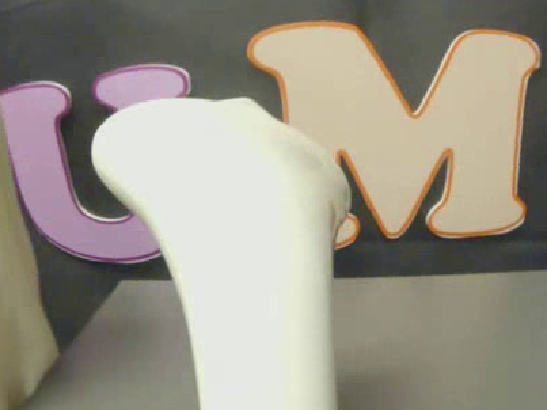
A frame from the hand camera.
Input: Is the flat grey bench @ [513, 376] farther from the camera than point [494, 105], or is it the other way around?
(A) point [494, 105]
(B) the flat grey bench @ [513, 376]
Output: A
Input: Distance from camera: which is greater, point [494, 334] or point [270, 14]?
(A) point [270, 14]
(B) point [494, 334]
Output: A
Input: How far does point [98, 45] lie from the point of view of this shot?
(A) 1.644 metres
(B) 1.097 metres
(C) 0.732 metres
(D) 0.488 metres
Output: D
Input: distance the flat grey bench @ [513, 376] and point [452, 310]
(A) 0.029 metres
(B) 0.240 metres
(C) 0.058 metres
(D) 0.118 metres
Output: D
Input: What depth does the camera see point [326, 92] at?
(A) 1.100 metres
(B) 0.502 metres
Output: B
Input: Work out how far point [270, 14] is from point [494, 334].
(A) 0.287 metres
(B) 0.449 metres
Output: B
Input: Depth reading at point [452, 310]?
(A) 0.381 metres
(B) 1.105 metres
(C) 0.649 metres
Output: A
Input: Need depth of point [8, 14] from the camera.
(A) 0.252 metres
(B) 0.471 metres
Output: B
